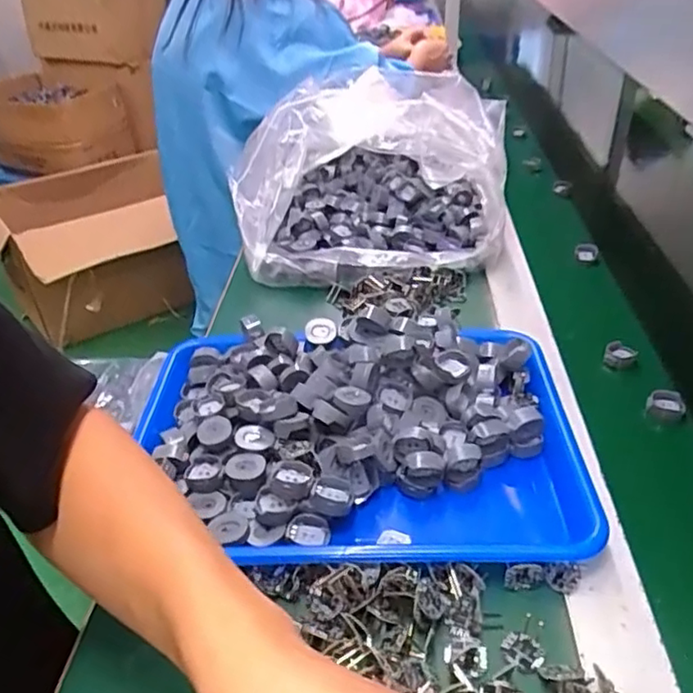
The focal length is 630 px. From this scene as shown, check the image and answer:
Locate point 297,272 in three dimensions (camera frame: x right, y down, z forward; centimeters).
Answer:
(-5.3, -8.0, 69.4)

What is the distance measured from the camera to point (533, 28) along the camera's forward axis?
1868 millimetres

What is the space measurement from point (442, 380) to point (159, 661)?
28.0 cm

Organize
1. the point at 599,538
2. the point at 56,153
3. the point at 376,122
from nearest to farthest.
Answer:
the point at 599,538 < the point at 376,122 < the point at 56,153

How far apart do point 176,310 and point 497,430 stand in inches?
64.17

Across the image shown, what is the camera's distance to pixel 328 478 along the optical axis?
1.426 ft

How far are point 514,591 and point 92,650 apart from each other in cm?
25.5

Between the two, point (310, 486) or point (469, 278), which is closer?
point (310, 486)

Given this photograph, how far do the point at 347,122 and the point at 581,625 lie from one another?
0.67m

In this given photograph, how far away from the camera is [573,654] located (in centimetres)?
35.3

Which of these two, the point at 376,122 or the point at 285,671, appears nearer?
the point at 285,671

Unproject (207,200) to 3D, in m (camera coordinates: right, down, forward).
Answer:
(-0.265, -0.278, 1.226)

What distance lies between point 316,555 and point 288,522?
4.1 centimetres

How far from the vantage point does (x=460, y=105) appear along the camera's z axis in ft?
2.62

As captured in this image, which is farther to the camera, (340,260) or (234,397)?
(340,260)

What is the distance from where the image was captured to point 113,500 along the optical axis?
1.058ft

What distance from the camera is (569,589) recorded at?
1.261ft

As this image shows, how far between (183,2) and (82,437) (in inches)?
40.02

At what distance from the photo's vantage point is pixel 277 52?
1029 millimetres

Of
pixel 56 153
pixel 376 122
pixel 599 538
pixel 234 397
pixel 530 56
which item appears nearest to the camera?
pixel 599 538

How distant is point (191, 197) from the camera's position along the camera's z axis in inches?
49.88

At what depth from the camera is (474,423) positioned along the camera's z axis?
463 mm

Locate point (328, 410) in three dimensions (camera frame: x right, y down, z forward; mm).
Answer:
(-13, 48, 464)
